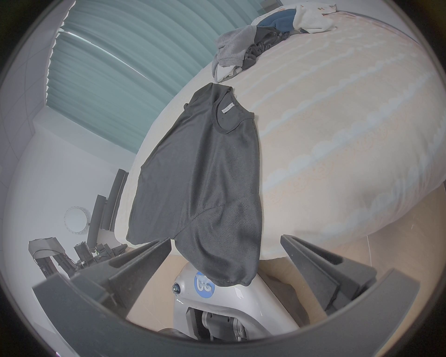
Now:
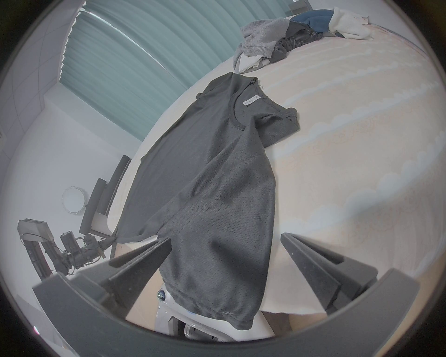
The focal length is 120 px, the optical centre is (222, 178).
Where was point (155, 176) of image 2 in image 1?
[157, 180]
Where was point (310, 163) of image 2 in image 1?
[265, 148]
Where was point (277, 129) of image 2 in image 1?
[245, 129]
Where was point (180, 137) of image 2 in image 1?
[175, 144]
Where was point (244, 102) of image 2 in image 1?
[222, 110]
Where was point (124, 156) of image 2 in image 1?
[120, 170]
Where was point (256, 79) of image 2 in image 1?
[231, 88]
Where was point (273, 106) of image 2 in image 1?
[242, 112]
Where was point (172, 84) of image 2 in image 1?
[158, 94]
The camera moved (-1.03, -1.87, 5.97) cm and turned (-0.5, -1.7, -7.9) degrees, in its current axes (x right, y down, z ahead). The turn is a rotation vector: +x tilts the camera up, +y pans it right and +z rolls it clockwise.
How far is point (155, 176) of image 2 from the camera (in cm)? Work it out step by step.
Match in image 1: (157, 180)
Lens distortion: too large to triangulate
Depth ≈ 31.1 cm
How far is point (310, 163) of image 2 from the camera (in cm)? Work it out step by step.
Match in image 1: (265, 148)
Lens distortion: too large to triangulate
Depth ≈ 9.0 cm
